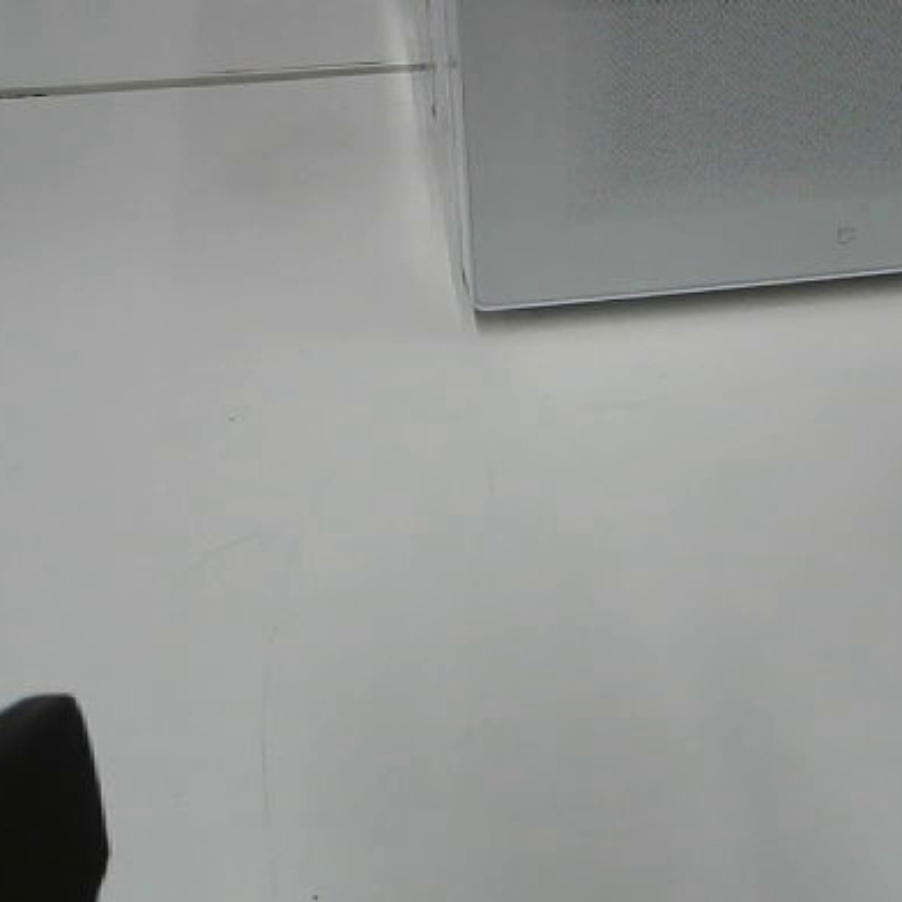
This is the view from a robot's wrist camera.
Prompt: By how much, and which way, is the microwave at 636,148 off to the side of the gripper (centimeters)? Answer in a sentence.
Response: The arm's lateral step to align the jaws with the microwave at 636,148 is 4.0 cm to the right.

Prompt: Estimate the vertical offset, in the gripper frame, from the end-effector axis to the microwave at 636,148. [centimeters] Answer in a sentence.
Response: In the eye-in-hand camera, the up/down gap between the gripper's aim and the microwave at 636,148 is 4.2 cm up.

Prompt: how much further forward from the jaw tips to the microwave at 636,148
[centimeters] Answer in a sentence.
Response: Along where the gripper points, the separation between its tips and the microwave at 636,148 is 39.0 cm.

